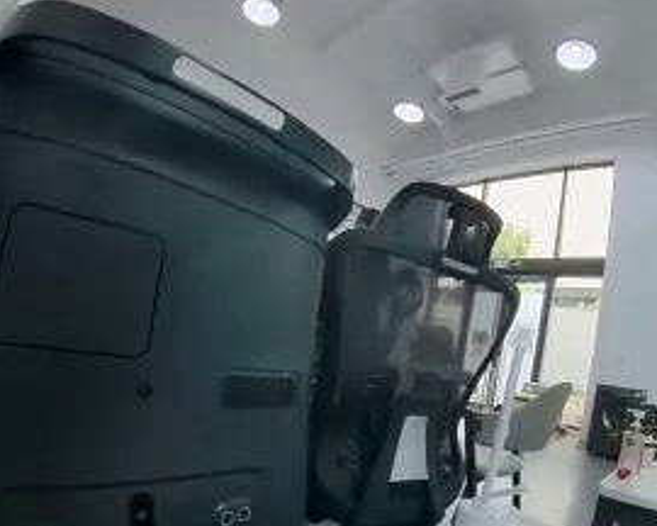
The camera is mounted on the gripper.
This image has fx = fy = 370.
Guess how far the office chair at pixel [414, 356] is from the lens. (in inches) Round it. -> 32 inches
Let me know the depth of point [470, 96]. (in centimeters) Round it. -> 502 centimeters
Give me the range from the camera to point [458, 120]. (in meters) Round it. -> 5.96 meters
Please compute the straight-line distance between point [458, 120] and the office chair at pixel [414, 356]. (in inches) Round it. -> 239 inches
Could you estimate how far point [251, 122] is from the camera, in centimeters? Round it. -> 41 centimeters
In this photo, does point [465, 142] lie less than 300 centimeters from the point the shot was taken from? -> No
